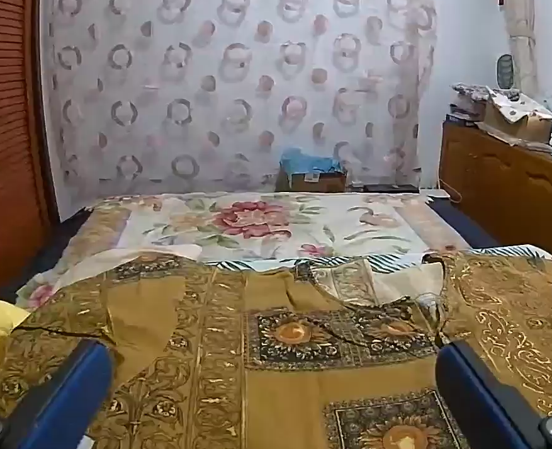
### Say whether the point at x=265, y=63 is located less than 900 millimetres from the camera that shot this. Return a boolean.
false

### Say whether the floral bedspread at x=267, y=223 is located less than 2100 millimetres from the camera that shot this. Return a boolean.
true

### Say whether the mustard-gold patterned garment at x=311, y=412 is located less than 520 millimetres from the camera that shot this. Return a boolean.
true

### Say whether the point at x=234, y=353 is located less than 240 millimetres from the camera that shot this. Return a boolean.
false

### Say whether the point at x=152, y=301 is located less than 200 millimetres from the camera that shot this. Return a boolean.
false

